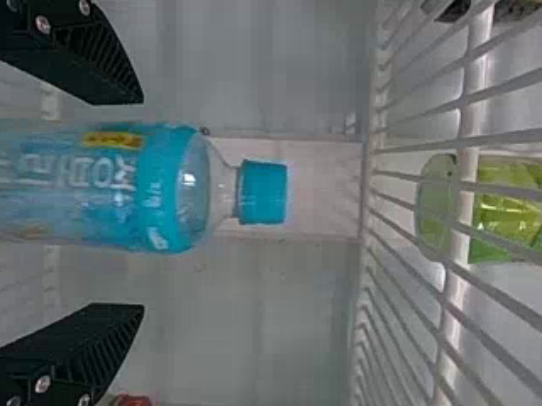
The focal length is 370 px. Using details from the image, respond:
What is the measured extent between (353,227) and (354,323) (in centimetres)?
9.0

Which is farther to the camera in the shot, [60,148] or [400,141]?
[400,141]

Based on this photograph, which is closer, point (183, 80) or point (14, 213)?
point (14, 213)

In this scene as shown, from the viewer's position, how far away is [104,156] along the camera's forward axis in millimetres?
155

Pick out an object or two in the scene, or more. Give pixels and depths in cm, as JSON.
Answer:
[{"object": "upright blue-capped bottle", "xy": [94, 192], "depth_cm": 15.3}]

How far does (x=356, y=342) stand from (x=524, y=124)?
24.8 cm

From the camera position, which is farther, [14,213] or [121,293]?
[121,293]

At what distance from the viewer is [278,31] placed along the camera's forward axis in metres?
0.321

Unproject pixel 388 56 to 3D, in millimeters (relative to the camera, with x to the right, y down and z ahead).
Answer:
(97, -121, 300)

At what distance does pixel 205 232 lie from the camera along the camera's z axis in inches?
6.74

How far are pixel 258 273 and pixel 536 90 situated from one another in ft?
0.982

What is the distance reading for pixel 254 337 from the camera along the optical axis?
355 millimetres

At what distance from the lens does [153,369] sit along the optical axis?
365mm

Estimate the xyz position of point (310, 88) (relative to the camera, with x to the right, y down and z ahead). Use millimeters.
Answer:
(35, -102, 326)

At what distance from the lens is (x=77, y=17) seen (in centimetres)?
13.9

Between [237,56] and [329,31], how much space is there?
0.083 m

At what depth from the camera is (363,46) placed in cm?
31.9

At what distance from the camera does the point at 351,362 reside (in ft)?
1.113
